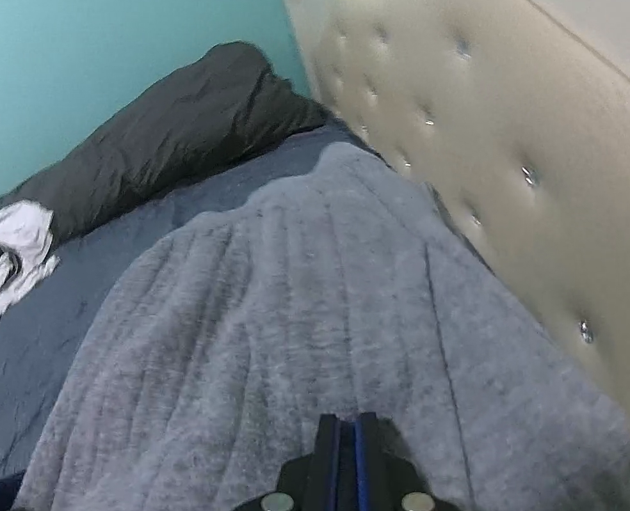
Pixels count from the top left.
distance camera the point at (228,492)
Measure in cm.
9.3 cm
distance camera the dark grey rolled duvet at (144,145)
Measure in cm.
88.5 cm
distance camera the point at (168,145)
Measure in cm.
87.4 cm
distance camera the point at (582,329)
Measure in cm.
26.9 cm
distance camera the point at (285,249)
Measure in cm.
17.2 cm
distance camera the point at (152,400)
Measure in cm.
13.2 cm
